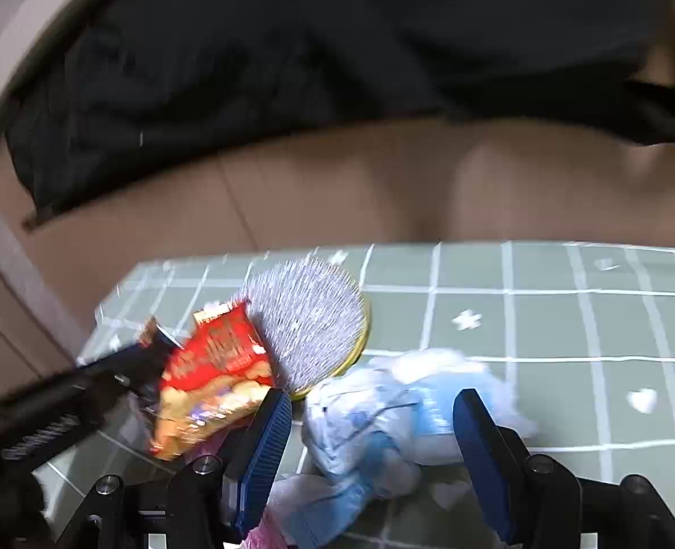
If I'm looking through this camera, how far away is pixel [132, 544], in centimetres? 5.2 centimeters.
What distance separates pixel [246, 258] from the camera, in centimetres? 29.9 centimeters.
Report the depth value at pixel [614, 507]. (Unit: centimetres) 4.8 centimeters.
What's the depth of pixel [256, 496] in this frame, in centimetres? 7.2 centimeters.
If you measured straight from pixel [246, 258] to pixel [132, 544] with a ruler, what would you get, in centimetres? 25.9 centimeters.
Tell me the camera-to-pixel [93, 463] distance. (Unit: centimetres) 17.6 centimeters.
